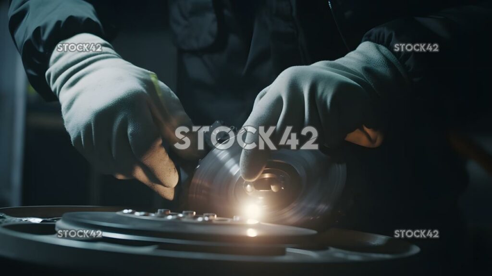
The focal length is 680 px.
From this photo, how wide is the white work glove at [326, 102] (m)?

Around 0.090 meters

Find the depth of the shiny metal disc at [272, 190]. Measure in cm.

Around 76.4 centimeters

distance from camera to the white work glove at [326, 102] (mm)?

Around 734 millimeters

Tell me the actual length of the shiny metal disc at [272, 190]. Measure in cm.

Around 17.6 centimeters

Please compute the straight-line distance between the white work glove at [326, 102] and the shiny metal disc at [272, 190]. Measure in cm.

Around 11.7 centimeters

